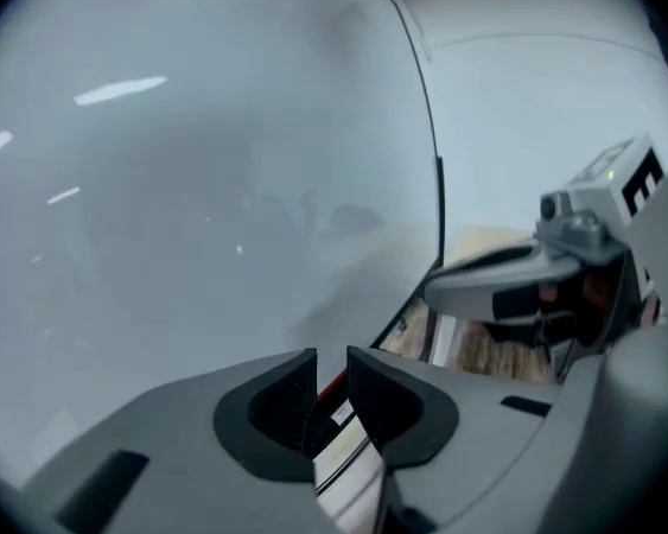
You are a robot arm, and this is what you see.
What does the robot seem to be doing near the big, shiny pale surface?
Reaching in close to it
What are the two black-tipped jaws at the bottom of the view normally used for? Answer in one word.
Gripping
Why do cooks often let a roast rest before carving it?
So it keeps its juices
Estimate the distance from the camera to the spot at (325, 235). Round it.
Around 17 cm.
Looking at this photo, what's the depth of the spot at (330, 180)? Round it.
Around 16 cm.
Does the spot at (239, 265) or the spot at (337, 380) sit farther from the camera?
The spot at (337, 380).
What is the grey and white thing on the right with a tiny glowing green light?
Another robot arm or gripper
